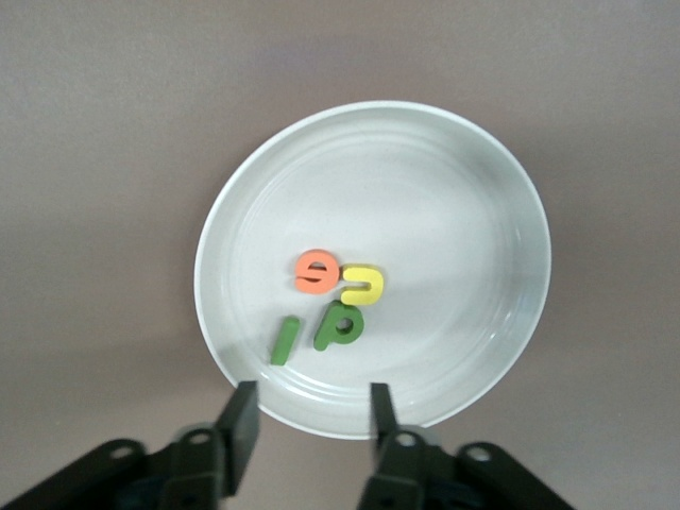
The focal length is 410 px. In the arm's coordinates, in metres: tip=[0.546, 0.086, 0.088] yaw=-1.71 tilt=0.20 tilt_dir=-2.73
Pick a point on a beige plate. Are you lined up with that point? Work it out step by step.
Beige plate: pixel (466, 190)
Where the gripper would land: (307, 314)
Error right in the picture: about 0.093 m
Error up in the picture: about 0.074 m
Picture right, in the arm's axes = (cos(yaw), sin(yaw)) = (cos(-1.71), sin(-1.71)) = (-0.139, -0.990)
Picture up, in the arm's axes = (-sin(yaw), cos(yaw)) = (0.990, -0.139)
Move = error right * picture right + error up * picture up = 0.093 * (-0.139, -0.990) + 0.074 * (0.990, -0.139) = (0.060, -0.102) m
Target = tip + move = (0.546, 0.086) + (0.060, -0.102) = (0.606, -0.016) m
Length of the move = sqrt(0.060^2 + (-0.102)^2) = 0.118 m
Lined up (within 0.02 m)? 0.118 >= 0.02, so no
